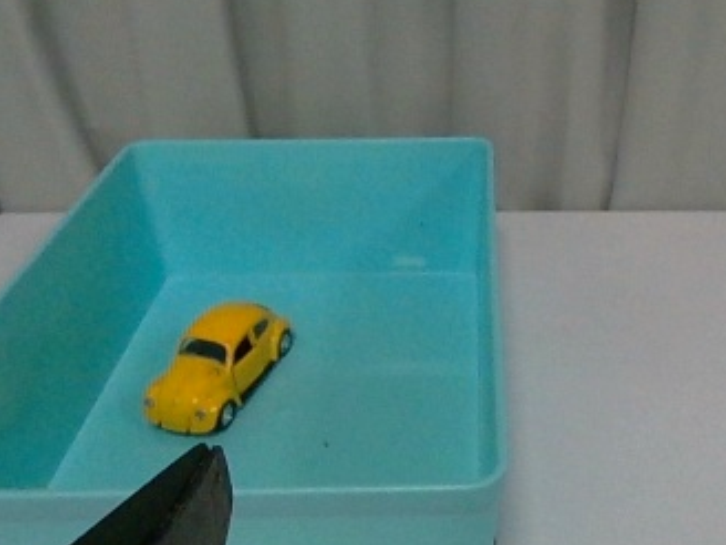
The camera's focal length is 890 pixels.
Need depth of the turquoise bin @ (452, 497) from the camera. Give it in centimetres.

around 29.7 centimetres

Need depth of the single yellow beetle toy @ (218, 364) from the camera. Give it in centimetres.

around 48.1 centimetres

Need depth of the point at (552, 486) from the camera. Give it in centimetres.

around 44.4 centimetres

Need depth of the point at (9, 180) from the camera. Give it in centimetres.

around 69.0 centimetres

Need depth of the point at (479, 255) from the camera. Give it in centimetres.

around 56.2 centimetres

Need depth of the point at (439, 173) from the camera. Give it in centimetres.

around 56.2 centimetres

